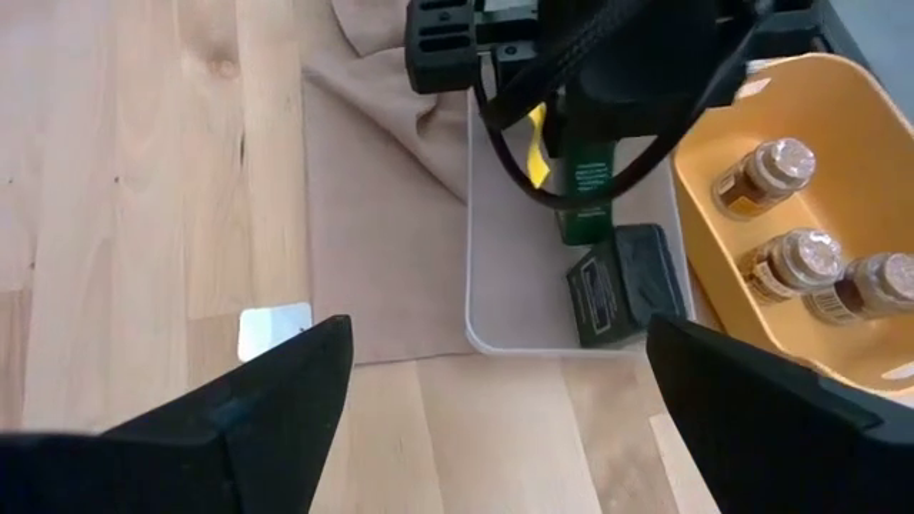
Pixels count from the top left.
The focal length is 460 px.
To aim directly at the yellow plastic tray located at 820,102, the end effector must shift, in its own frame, up.
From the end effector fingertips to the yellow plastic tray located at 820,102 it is 0.353 m.
